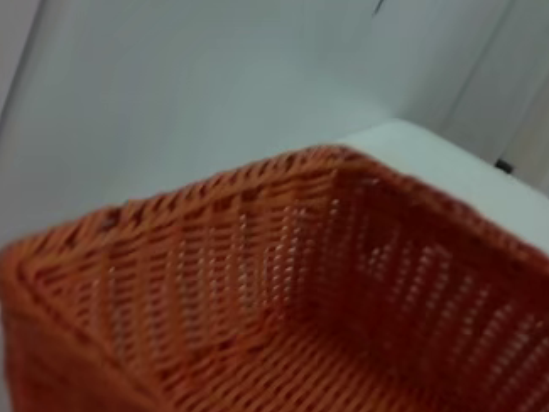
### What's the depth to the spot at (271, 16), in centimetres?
60 cm

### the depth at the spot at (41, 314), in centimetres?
30 cm

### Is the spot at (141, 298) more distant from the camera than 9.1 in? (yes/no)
yes

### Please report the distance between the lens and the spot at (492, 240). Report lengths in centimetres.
51 cm

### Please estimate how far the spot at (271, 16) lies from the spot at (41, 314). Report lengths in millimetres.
337 mm

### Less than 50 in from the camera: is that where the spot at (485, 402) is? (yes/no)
yes

